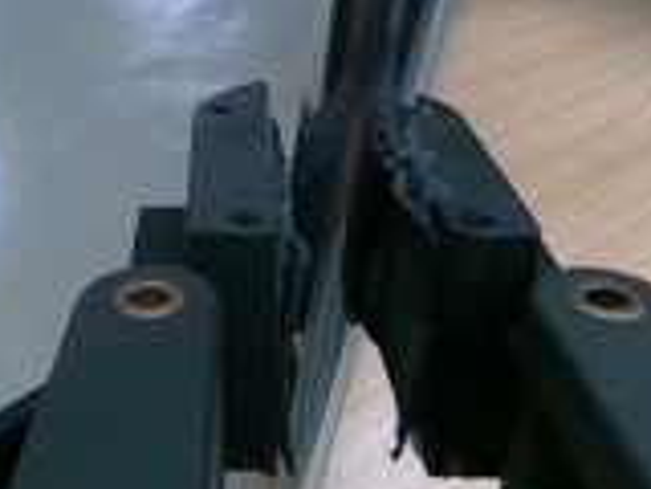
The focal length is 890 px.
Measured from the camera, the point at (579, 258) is 27.3 cm away.
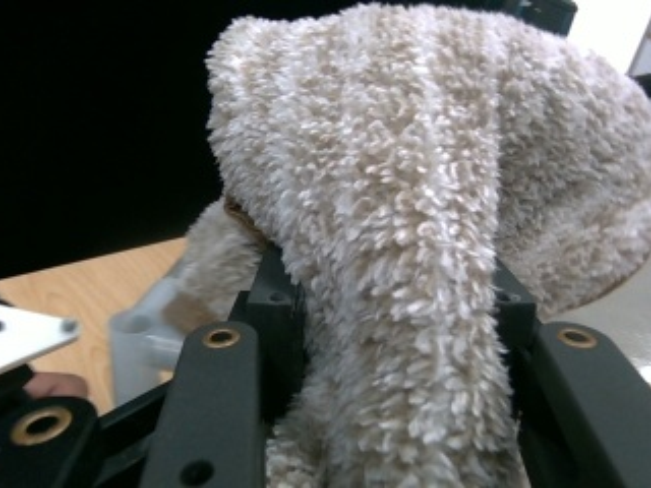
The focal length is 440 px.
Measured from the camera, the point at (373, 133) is 7.8 cm away.
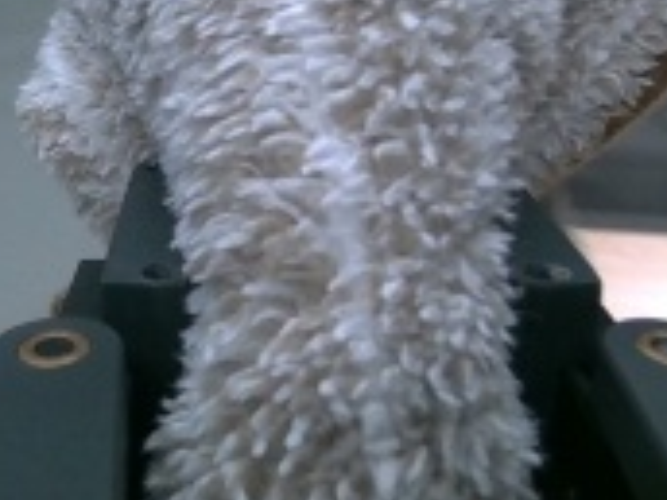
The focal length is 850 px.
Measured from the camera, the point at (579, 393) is 7.8 cm away.
